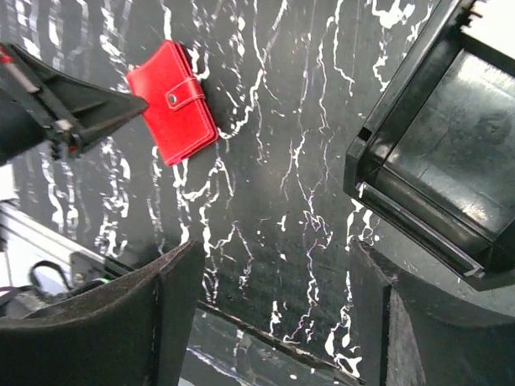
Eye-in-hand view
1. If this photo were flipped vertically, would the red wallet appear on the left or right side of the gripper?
left
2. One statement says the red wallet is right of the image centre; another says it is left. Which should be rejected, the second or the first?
the first
